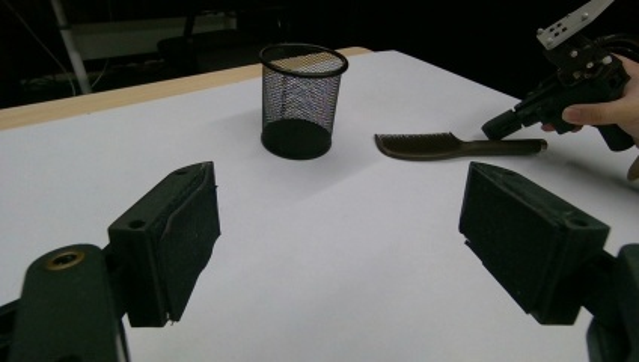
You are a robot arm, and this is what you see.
Of point column 169, row 165 and point column 455, row 145, the one with the larger depth is point column 455, row 145.
Between point column 73, row 261 and point column 487, row 157, the object deeper in the scene is point column 487, row 157.
From the viewpoint of this photo, point column 131, row 261 is 6.8 centimeters away.
Point column 73, row 261 and point column 169, row 165 are 29.0 centimeters apart.
The distance from the camera to point column 318, row 125 is 34.2 centimeters.
The distance between the lens and point column 357, row 210 is 31.1 centimeters.
